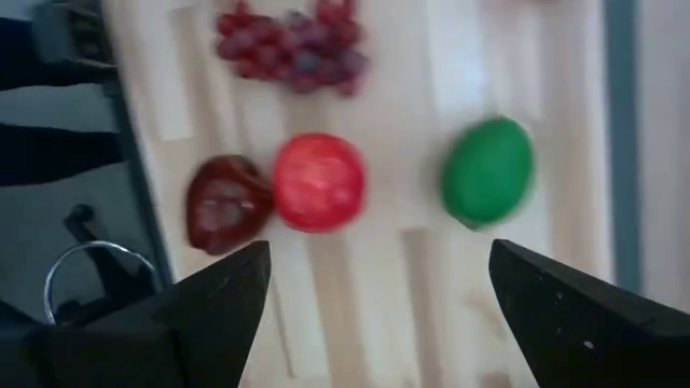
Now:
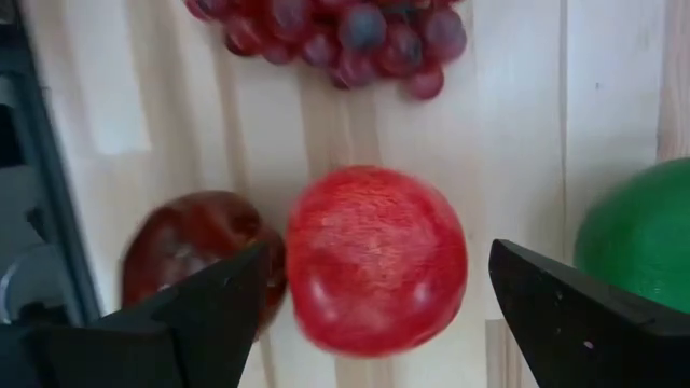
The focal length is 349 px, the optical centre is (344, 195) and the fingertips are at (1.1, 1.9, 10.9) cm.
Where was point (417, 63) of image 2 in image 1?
[338, 76]
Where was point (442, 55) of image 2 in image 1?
[352, 72]
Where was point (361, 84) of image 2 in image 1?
[311, 90]
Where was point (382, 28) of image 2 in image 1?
[316, 60]
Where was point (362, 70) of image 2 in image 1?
[308, 82]
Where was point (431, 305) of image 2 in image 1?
[347, 201]
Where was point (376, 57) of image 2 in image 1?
[315, 75]
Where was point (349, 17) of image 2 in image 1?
[297, 56]
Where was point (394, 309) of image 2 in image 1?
[327, 202]
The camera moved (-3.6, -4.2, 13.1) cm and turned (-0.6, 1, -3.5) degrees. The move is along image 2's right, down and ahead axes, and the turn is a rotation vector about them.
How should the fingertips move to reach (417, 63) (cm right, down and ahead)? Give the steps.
In image 1: (338, 76)
Lens distortion: small
Without the rotation = (338, 76) rotated by (0.6, -1, 3.5) degrees = (339, 72)
Disparity in x = 339 − 417 = -78 px
Pixels from centre = 339 − 344 = -5 px
Depth = (focal length × move right − pixels from centre × move ahead) / disparity = (349 × (-3.6) − (-5) × 13.1) / (-78) = (-1256.4 − (-65.5)) / (-78) = -1190.9 / (-78) = 15.3 cm
Right of the camera = (x − centre x) × depth / focal length = (417 − 344) × 15.3 / 349 = 3.2 cm
Down from the camera = (y − centre y) × depth / focal length = (63 − 195) × 15.3 / 349 = -5.8 cm
From the fingertips = (right, down, depth) − fingertips = (3.2, -5.8, 15.3) − (1.1, 1.9, 10.9) = (2.1, -7.7, 4.4) cm
Between the fingers? no
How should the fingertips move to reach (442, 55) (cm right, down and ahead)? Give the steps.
In image 1: (352, 72)
Lens distortion: small
Without the rotation = (352, 72) rotated by (0.6, -1, 3.5) degrees = (354, 68)
Disparity in x = 354 − 442 = -88 px
Pixels from centre = 354 − 344 = 10 px
Depth = (focal length × move right − pixels from centre × move ahead) / disparity = (349 × (-3.6) − 10 × 13.1) / (-88) = (-1256.4 − 131) / (-88) = -1387.4 / (-88) = 15.8 cm
Right of the camera = (x − centre x) × depth / focal length = (442 − 344) × 15.8 / 349 = 4.4 cm
Down from the camera = (y − centre y) × depth / focal length = (55 − 195) × 15.8 / 349 = -6.3 cm
From the fingertips = (right, down, depth) − fingertips = (4.4, -6.3, 15.8) − (1.1, 1.9, 10.9) = (3.3, -8.2, 4.9) cm
Between the fingers? no
